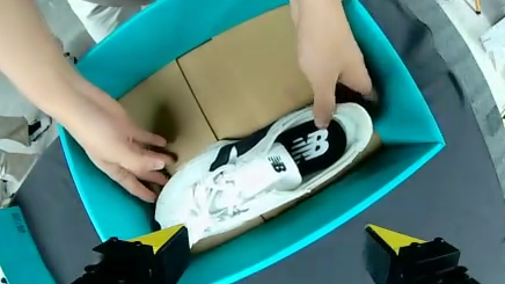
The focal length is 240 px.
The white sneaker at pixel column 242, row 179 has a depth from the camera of 25 cm.
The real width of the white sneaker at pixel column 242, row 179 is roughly 9 cm.
